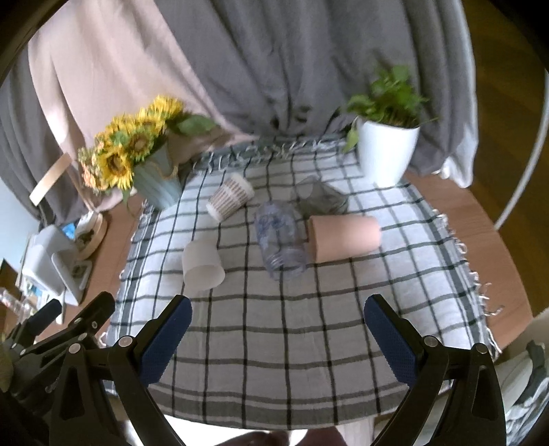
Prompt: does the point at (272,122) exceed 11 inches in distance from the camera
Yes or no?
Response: yes

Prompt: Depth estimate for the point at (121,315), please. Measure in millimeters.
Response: about 323 millimeters

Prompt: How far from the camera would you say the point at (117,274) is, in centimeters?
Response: about 39.7 centimeters

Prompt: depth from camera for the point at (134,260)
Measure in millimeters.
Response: about 408 millimeters

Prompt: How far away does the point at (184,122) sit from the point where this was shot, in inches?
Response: about 16.4 inches

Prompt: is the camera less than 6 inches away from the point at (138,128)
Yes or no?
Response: no

